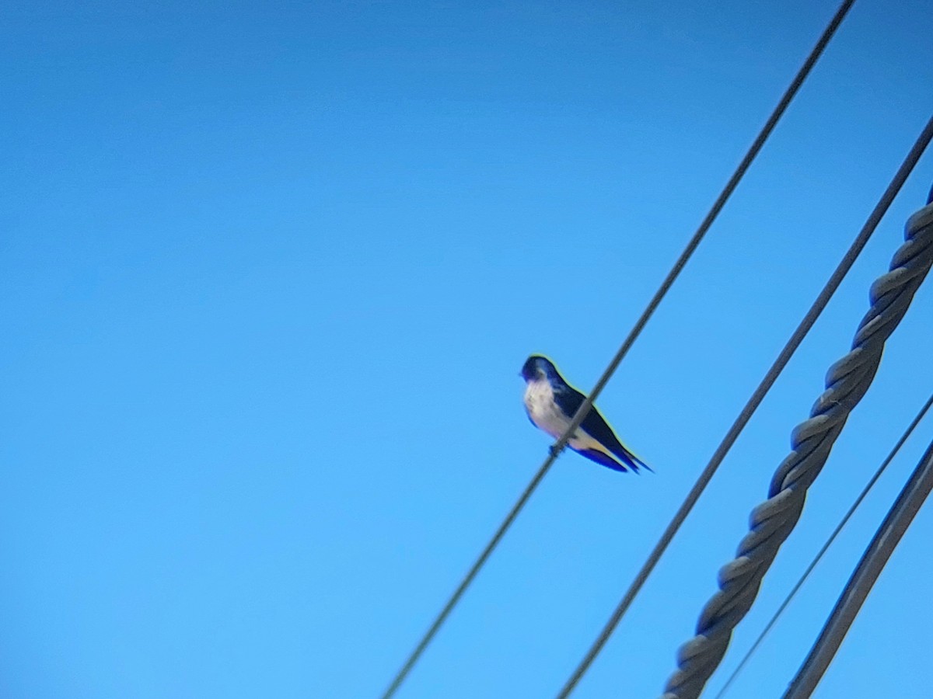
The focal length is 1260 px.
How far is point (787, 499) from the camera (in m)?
0.436
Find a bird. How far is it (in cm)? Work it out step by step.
Location: (563, 410)
Endpoints: (522, 368), (636, 472)
Size in the image = √((636 - 522)² + (472 - 368)²) = 154 px
Real size ≈ 12.0 cm
Distance = focal length × real size / size in the image = 1260 × 12.0 / 154 = 98.2 cm
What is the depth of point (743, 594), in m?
0.436
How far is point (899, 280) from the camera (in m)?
0.445
